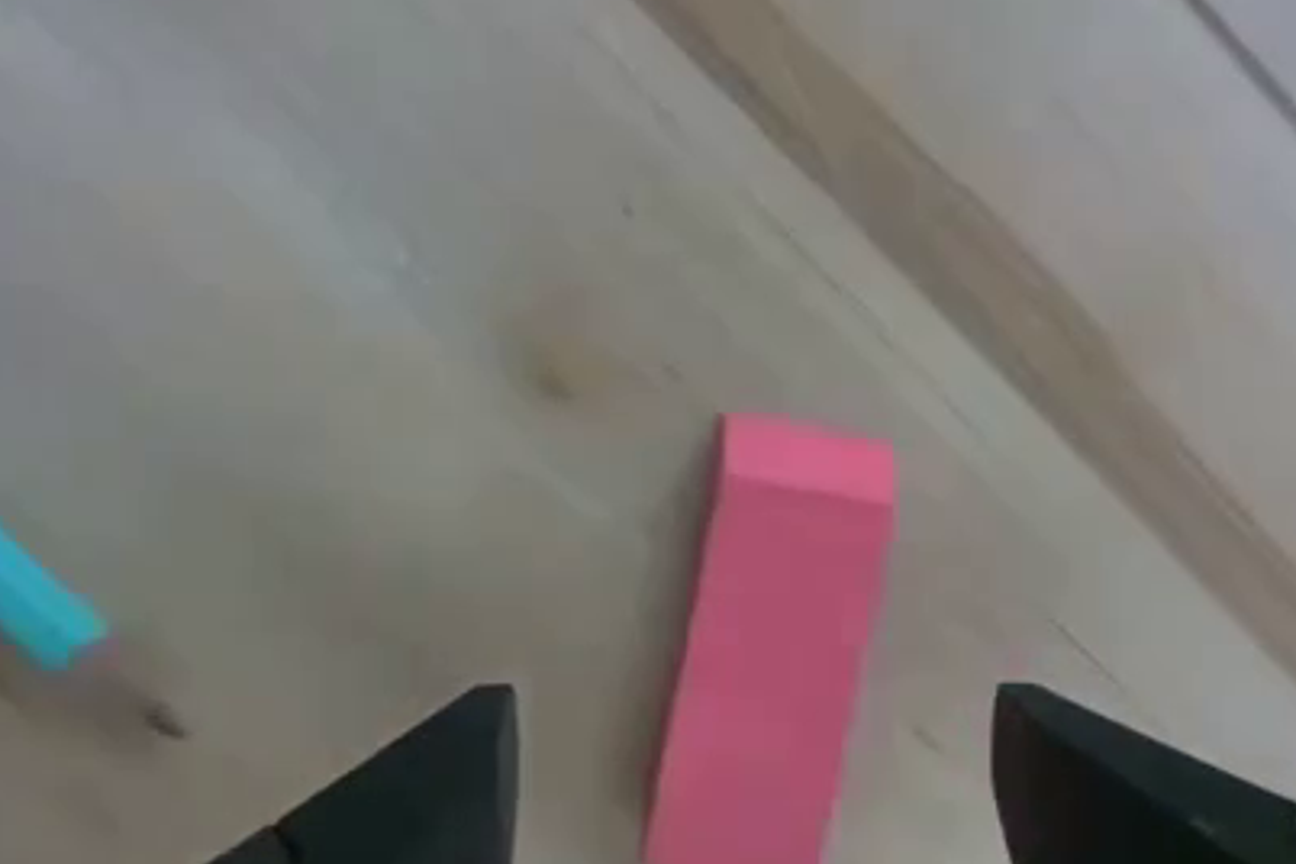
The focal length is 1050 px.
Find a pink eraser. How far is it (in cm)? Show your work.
Location: (804, 478)
Endpoints: (689, 640), (860, 672)
Apparent span = √((860 − 689)² + (672 − 640)²) = 174 px
Actual span ≈ 1.9 cm
Distance = focal length × actual span ÷ apparent span = 1050 × 1.9 ÷ 174 = 11.5 cm
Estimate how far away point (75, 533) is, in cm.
10.9
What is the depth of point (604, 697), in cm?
11.7
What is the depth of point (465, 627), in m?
0.114
